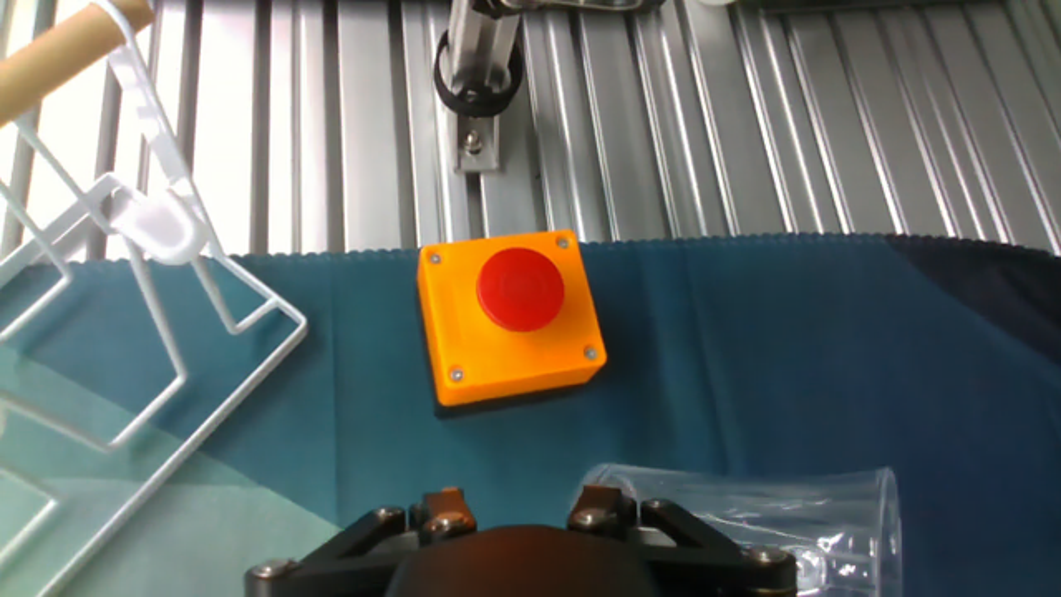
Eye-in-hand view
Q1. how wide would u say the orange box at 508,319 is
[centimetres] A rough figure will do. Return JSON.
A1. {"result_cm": 8}

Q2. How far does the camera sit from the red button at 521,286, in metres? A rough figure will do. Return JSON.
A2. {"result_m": 0.33}

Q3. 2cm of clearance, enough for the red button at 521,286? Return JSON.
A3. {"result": false}

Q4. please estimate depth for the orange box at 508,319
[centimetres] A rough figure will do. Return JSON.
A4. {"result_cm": 32}

